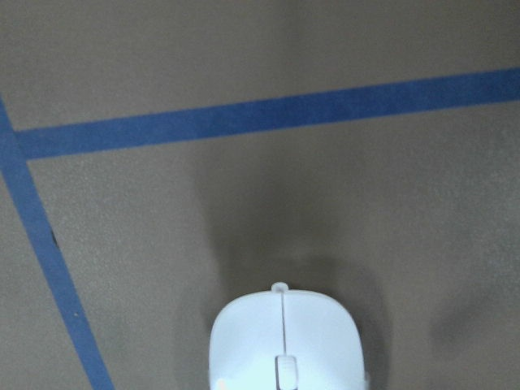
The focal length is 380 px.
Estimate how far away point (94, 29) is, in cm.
11.5
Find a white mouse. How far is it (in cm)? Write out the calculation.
Location: (280, 339)
Edge pixels: (210, 336), (358, 336)
Apparent size = 358 - 210 = 148 px
Actual size: about 5.3 cm
Depth = focal length * actual size / apparent size = 380 * 5.3 / 148 = 13.6 cm
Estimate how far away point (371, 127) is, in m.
0.125
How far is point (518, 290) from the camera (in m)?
0.152
